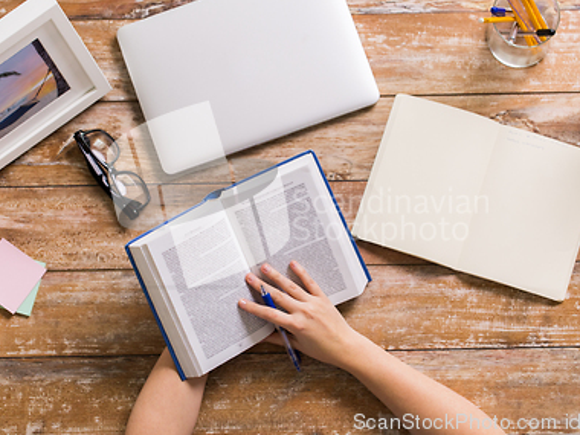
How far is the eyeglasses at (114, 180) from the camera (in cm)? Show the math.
Edges: (79, 129), (133, 220)
Actual span across the line of sight ≈ 22.3 cm
Span in pixels = √((133 - 79)² + (220 - 129)²) = 106 px
Focal length ≈ 490 px
Distance = focal length × actual span / span in pixels = 490 × 22.3 / 106 = 103.1 cm
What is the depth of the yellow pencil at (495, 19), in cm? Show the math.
Edges: (479, 20), (515, 19)
Actual span across the line of sight ≈ 7.3 cm
Span in pixels = √((515 - 479)² + (20 - 19)²) = 36 px
Distance = focal length × actual span / span in pixels = 490 × 7.3 / 36 = 99.4 cm
